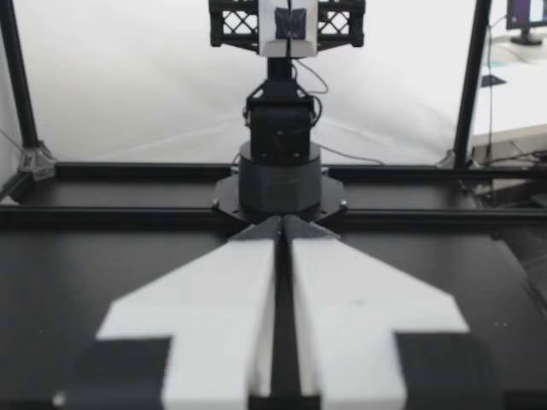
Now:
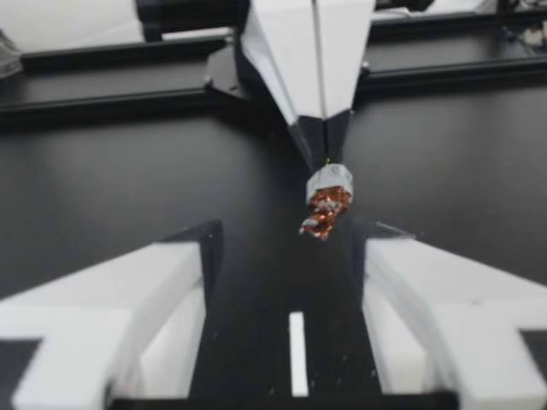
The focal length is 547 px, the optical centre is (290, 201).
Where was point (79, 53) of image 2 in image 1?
[106, 167]
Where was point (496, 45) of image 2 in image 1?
[452, 196]
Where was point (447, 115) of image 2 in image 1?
[408, 251]
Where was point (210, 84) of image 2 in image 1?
[217, 205]
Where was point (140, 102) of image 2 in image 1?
[156, 215]
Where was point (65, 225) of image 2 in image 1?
[89, 313]
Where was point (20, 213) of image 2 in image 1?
[51, 300]
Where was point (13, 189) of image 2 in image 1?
[44, 279]
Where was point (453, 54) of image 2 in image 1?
[417, 199]
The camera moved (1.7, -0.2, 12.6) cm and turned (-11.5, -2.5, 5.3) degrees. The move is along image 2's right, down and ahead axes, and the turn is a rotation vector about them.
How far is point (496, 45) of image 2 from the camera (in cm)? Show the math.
Same point in image 1: (452, 196)
Lens distortion: small
Corrected for the turn = (452, 196) rotated by (11.5, 2.5, -5.3) degrees = (476, 67)
Disparity in y = 67 − 45 = 22 px
Pixels from centre = 67 − 201 = -134 px
Depth = (focal length × move down − pixels from centre × move ahead) / disparity = (547 × (-0.2) − (-134) × 12.6) / 22 = (-109.4 − (-1688.4)) / 22 = 1579 / 22 = 71.8 cm
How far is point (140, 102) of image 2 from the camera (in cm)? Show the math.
Same point in image 1: (156, 215)
Lens distortion: small
Corrected for the turn = (156, 215) rotated by (11.5, 2.5, -5.3) degrees = (176, 116)
Disparity in x = 176 − 140 = 36 px
Pixels from centre = 176 − 290 = -114 px
Depth = (focal length × move right − pixels from centre × move ahead) / disparity = (547 × 1.7 − (-114) × 12.6) / 36 = (929.9 − (-1436.4)) / 36 = 2366.3 / 36 = 65.7 cm
